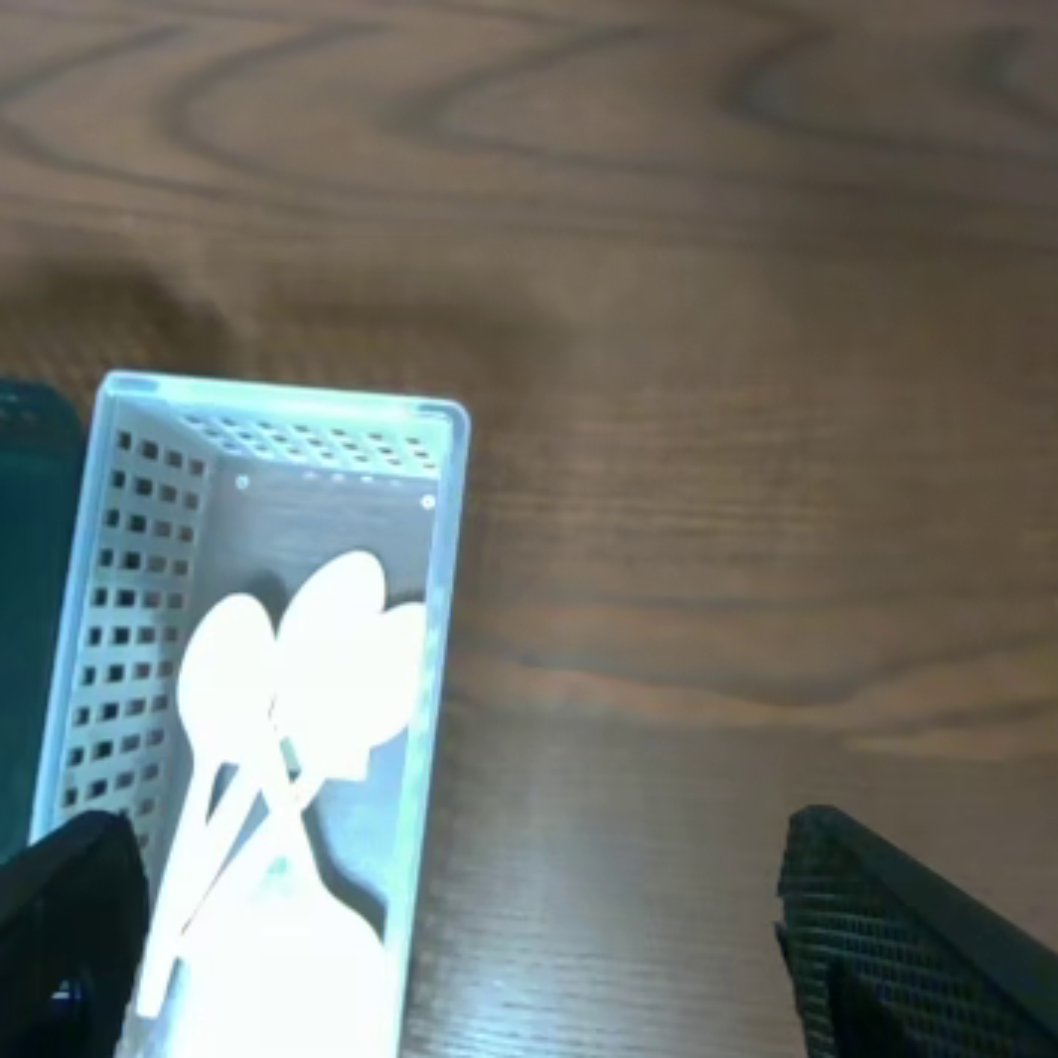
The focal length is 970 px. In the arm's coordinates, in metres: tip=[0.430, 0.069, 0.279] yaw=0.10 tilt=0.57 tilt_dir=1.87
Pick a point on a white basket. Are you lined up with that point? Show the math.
White basket: pixel (111, 567)
Where the gripper would land: (539, 718)
Offset right in the picture ≈ -0.143 m
Offset up in the picture ≈ 0.053 m
Picture right, in the arm's axes = (cos(yaw), sin(yaw)) = (cos(0.10), sin(0.10)) = (0.995, 0.100)
Picture up, in the arm's axes = (-sin(yaw), cos(yaw)) = (-0.100, 0.995)
Move = offset right × picture right + offset up × picture up = -0.143 × (0.995, 0.100) + 0.053 × (-0.100, 0.995) = (-0.148, 0.038) m
New position = tip + move = (0.430, 0.069) + (-0.148, 0.038) = (0.282, 0.107) m
Distance to move = √((-0.148)² + 0.038²) = 0.153 m
Lined up (within 0.02 m)? 0.153 ≥ 0.02, so no
